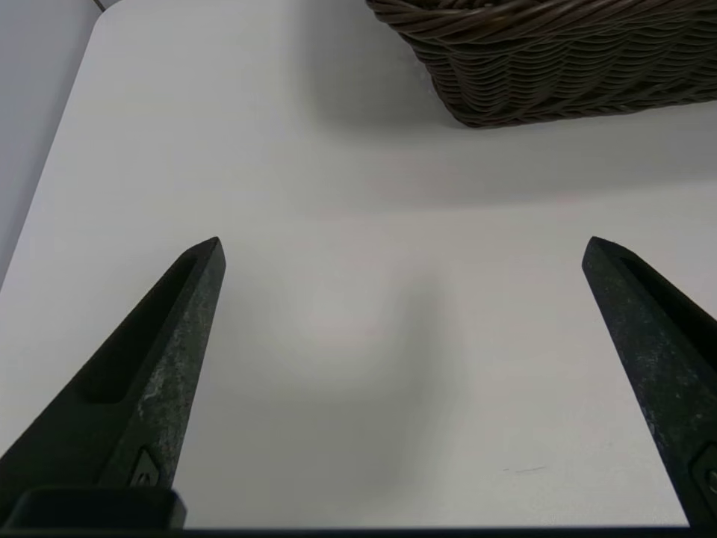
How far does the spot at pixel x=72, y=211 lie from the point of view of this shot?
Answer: 287 mm.
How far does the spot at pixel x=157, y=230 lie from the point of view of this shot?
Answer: 271 mm.
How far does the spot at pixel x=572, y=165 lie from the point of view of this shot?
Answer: 241 mm.
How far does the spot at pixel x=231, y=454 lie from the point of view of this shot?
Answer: 213 mm.
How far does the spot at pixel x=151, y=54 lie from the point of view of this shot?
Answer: 335 mm.
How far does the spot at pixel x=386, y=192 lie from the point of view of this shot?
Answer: 255 mm.
